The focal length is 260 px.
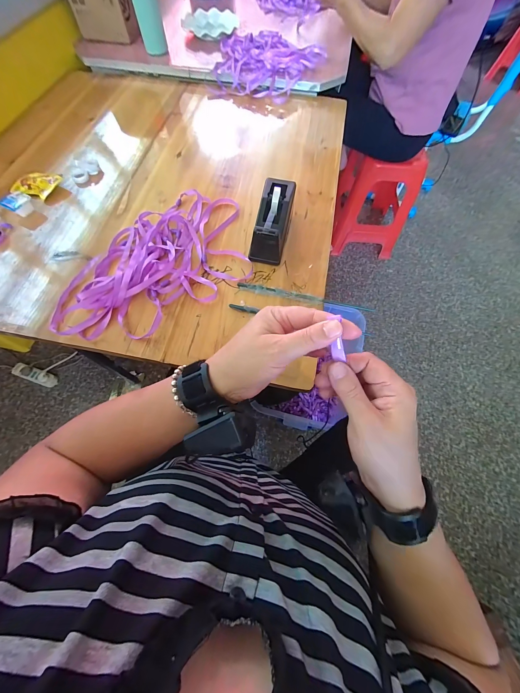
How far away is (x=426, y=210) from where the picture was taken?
1598 mm

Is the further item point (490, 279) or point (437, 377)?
point (490, 279)

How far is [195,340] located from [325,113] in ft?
2.527

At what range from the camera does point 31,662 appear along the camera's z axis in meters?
0.126

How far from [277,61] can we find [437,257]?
125.9 centimetres

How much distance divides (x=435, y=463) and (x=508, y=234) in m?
1.522

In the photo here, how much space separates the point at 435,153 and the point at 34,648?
243.8 centimetres

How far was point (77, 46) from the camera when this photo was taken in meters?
0.787

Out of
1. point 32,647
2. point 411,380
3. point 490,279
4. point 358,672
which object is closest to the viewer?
point 32,647

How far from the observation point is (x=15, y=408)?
111.1 centimetres

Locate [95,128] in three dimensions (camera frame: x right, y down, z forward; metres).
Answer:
(-0.425, -0.564, 0.659)

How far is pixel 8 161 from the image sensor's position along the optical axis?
1.951ft

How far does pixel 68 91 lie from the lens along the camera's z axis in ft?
2.445

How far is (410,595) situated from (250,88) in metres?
1.110

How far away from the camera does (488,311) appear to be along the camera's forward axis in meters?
1.310

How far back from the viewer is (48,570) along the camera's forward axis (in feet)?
0.541

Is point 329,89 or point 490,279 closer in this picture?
point 329,89

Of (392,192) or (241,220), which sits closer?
(241,220)

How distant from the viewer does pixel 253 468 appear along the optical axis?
0.385 m

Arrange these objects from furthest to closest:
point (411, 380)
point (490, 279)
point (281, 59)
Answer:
point (490, 279) → point (411, 380) → point (281, 59)

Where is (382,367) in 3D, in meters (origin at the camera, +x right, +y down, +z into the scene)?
(0.108, 0.019, 0.226)

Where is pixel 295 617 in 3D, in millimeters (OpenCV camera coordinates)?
(25, 189, 178)

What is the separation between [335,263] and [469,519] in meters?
1.255
